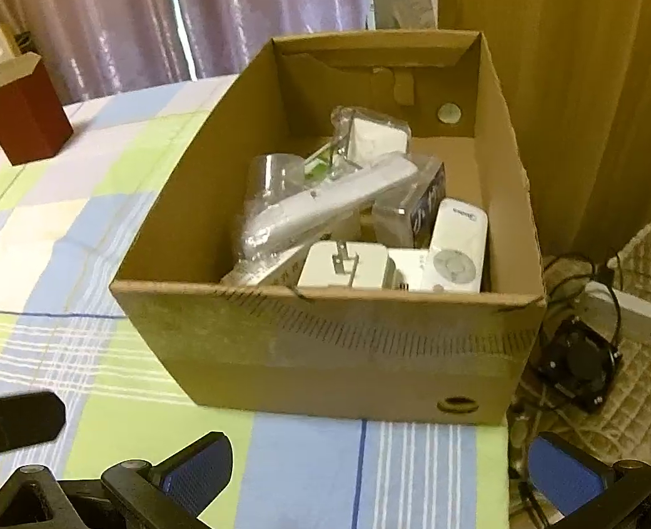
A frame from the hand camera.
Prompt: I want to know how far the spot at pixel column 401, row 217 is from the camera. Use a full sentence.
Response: The camera depth at the spot at pixel column 401, row 217 is 34.2 centimetres.

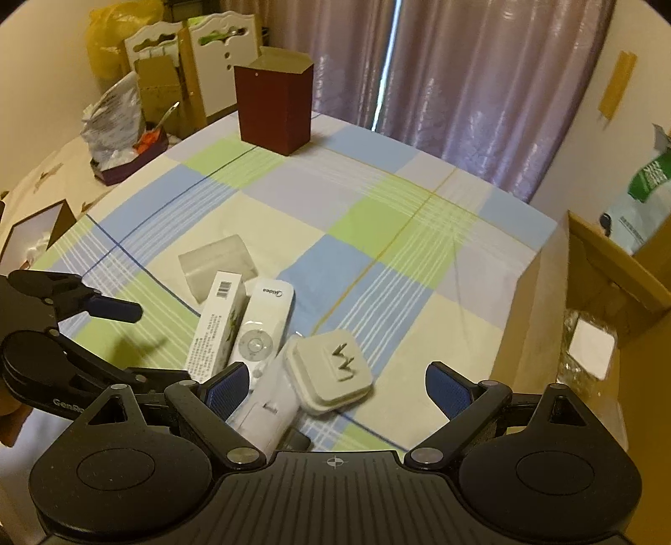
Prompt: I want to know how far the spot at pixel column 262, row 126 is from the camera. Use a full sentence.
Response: The camera depth at the spot at pixel column 262, row 126 is 44.3 centimetres.

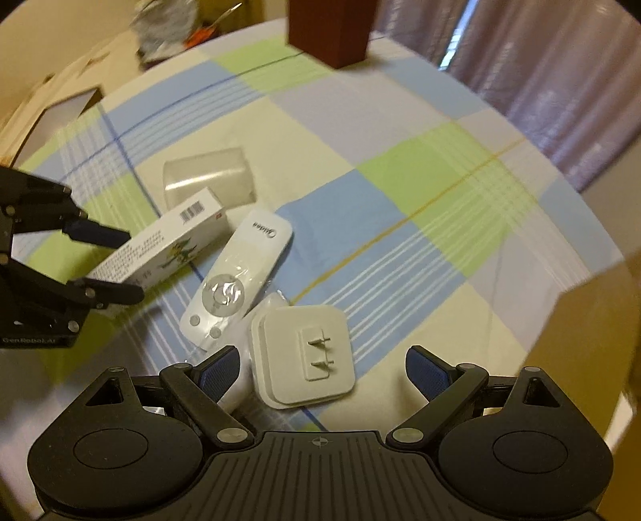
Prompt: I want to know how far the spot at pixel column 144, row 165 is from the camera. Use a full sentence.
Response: The camera depth at the spot at pixel column 144, row 165 is 25.3 centimetres.

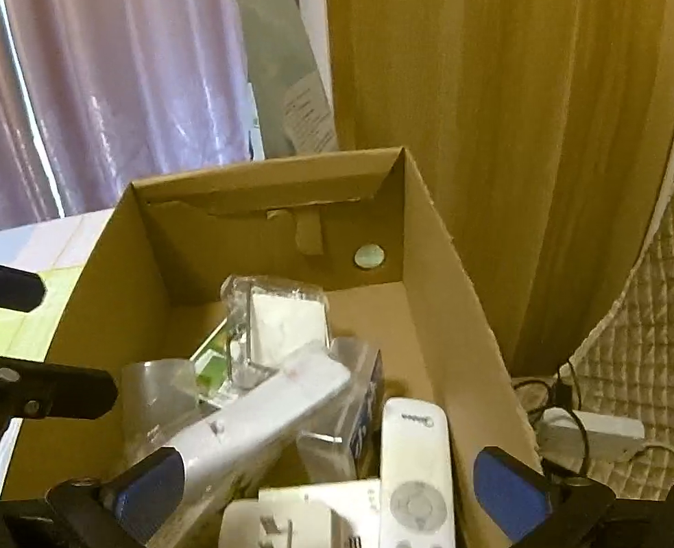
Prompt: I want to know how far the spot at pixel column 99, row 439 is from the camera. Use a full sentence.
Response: The camera depth at the spot at pixel column 99, row 439 is 26.1 centimetres.

